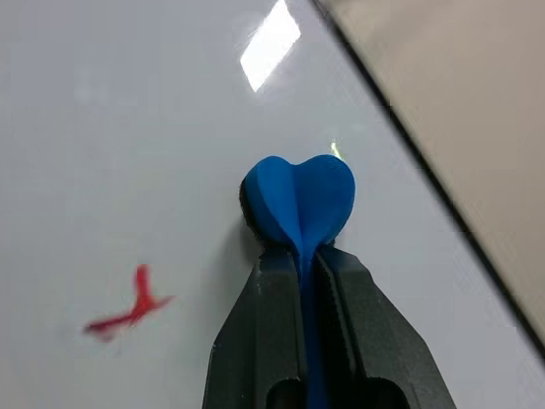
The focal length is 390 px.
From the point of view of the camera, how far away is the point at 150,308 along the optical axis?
0.105 metres

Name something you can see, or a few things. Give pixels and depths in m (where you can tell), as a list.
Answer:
- eraser (299, 202): 0.107 m
- whiteboard (96, 97)

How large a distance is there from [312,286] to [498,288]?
0.196 feet

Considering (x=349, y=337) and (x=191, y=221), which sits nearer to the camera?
(x=349, y=337)

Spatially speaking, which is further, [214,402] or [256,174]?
[256,174]

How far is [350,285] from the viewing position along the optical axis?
74 mm

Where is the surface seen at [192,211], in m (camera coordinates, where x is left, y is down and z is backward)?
(0.024, 0.002, -0.115)

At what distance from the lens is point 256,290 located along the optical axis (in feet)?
0.238

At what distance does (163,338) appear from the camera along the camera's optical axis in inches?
4.06

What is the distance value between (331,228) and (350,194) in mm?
13

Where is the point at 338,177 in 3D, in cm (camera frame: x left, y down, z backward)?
(-1.8, -0.8, -11.0)

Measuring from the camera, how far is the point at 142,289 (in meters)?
0.106

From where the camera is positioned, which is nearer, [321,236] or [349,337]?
[349,337]

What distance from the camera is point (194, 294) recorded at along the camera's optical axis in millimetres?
107

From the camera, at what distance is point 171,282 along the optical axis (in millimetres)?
108

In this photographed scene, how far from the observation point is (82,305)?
0.104m

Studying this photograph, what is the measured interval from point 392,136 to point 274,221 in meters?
0.054

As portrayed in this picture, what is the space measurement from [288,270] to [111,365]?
2.30 inches
